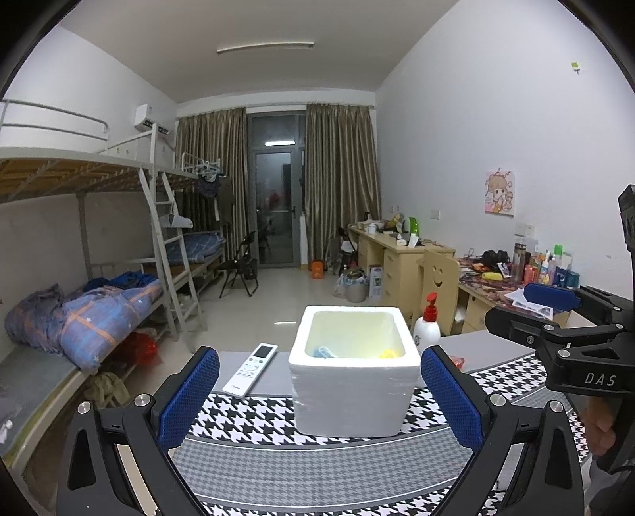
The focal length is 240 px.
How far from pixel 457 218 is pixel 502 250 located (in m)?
0.597

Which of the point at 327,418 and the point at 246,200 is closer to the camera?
the point at 327,418

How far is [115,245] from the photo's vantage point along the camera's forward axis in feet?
6.610

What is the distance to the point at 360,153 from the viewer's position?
3.522 meters

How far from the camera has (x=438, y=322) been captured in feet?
4.161

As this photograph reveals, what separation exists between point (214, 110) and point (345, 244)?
10.155 feet

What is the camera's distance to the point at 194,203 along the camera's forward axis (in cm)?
343.3

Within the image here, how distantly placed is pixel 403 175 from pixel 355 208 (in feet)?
3.593

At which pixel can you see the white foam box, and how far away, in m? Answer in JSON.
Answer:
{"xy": [354, 373], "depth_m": 0.286}

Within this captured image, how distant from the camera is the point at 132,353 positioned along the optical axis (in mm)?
1297

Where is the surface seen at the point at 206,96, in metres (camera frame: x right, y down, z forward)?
(-1.906, -3.025, 2.957)

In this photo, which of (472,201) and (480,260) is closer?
(480,260)

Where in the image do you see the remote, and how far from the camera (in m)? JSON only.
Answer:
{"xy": [251, 369], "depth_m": 0.478}

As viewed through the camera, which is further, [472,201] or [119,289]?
[472,201]

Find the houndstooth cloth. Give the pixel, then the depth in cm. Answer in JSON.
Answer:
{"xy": [254, 411], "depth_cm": 38.8}

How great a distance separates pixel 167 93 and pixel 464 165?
417.3cm

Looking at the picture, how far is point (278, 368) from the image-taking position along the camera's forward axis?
1.686 feet

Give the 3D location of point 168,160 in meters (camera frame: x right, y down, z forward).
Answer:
(-2.422, -1.847, 3.045)

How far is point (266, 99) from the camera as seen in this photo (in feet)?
10.268

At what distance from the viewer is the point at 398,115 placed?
261.3 cm
